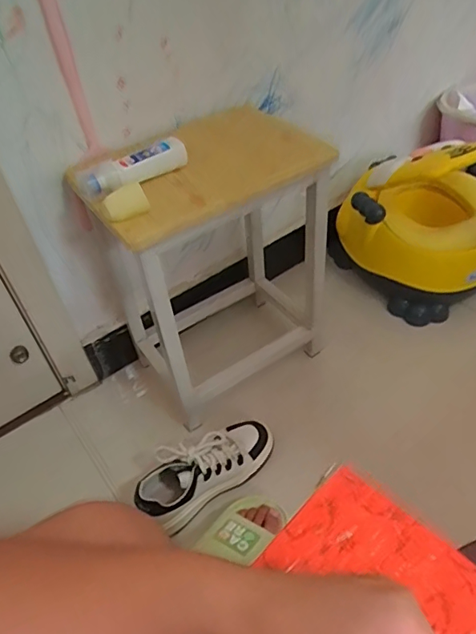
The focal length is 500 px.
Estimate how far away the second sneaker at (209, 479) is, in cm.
79.7
